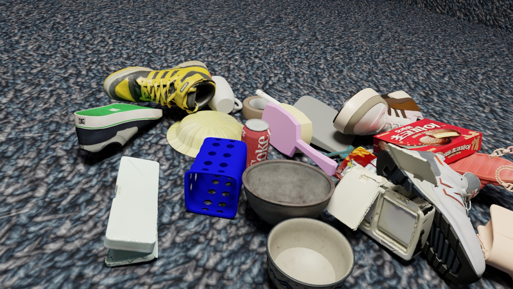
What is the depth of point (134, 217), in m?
0.53
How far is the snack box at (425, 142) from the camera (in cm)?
74.8
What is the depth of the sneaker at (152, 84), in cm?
80.4
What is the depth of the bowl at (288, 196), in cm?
59.0
